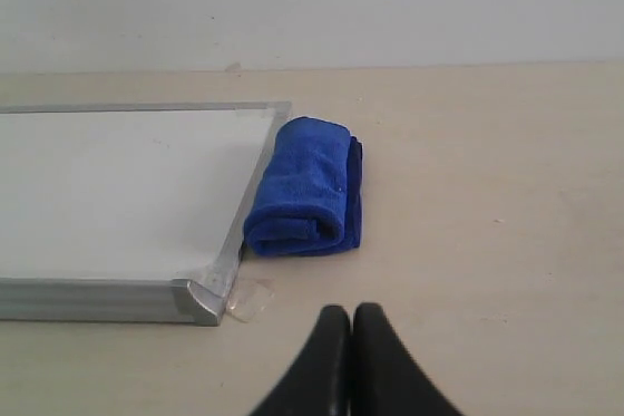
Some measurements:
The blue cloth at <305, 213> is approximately 7.9 cm in width.
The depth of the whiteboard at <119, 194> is 47.1 cm.
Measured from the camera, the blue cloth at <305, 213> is 38.1 cm away.
